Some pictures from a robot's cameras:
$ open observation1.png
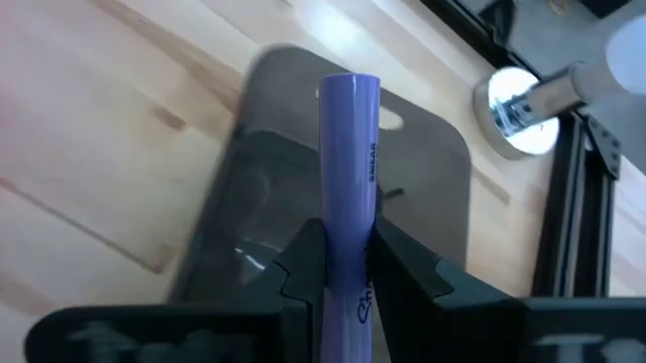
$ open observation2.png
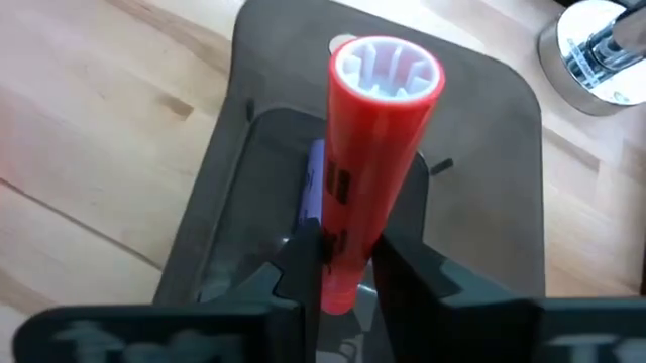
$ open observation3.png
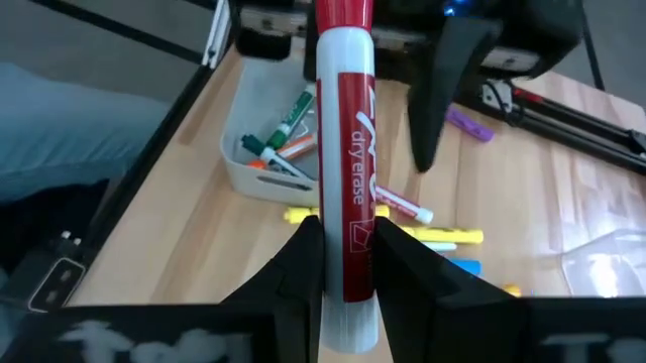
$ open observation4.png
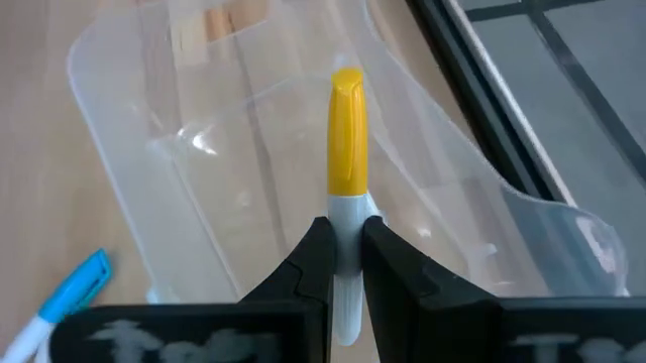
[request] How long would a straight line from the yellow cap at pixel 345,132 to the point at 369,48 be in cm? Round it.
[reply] 17
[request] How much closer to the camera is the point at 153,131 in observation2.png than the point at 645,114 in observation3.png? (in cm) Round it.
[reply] 45
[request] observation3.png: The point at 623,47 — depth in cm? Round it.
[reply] 248
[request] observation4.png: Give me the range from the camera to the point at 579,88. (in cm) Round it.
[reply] 124
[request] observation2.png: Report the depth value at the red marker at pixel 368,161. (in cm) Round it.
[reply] 6
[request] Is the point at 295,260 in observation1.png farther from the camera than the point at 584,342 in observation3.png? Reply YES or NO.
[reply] YES.
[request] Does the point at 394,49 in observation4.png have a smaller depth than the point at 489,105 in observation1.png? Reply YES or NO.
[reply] YES.
